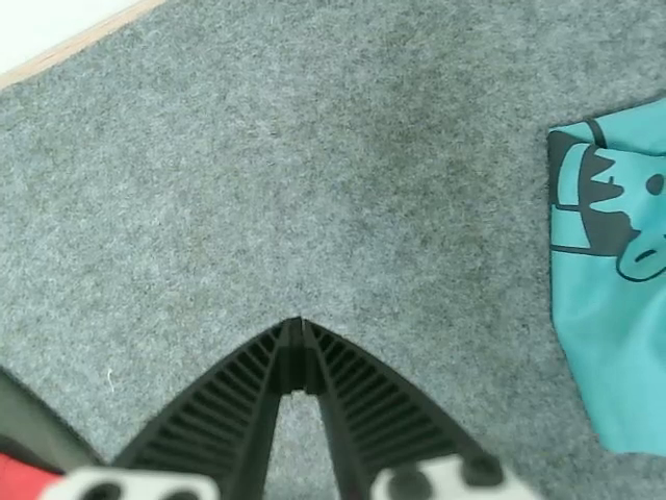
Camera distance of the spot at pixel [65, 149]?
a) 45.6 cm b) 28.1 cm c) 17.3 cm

b) 28.1 cm

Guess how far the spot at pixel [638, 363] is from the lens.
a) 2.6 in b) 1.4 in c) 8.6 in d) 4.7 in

c) 8.6 in

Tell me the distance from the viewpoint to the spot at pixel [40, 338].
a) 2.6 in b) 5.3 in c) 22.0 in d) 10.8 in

d) 10.8 in

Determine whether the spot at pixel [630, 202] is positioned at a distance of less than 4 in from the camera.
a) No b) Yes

a) No

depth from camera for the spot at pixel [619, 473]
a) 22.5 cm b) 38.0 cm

a) 22.5 cm

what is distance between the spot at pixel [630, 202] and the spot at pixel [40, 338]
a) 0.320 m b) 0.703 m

a) 0.320 m

